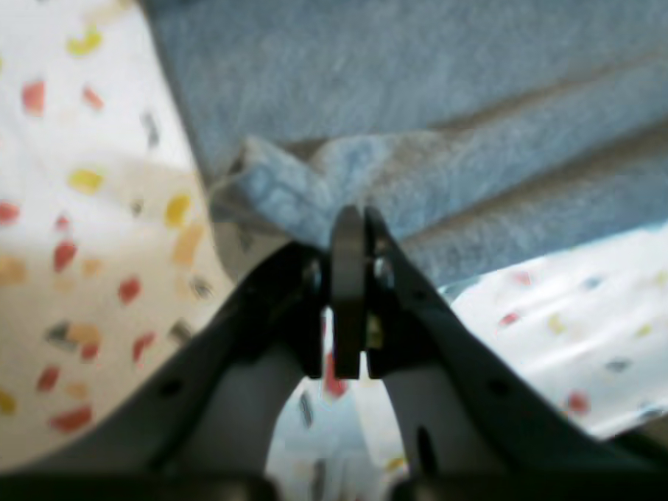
[INFO] Euclidean the heather-grey t-shirt at (464,98)–the speckled bench at (7,208) (cm): 17.1
[INFO] the speckled bench at (7,208) z distance from camera (cm): 14.5
[INFO] greater camera distance (the spot at pixel (422,151), the spot at pixel (492,401)): spot at pixel (422,151)
